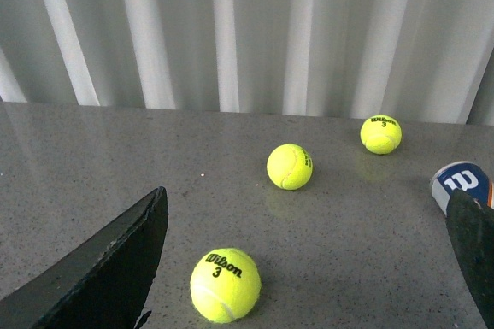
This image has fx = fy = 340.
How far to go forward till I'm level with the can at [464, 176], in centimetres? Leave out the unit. 26
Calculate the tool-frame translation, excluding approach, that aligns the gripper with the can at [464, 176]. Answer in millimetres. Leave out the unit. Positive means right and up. 230, -191
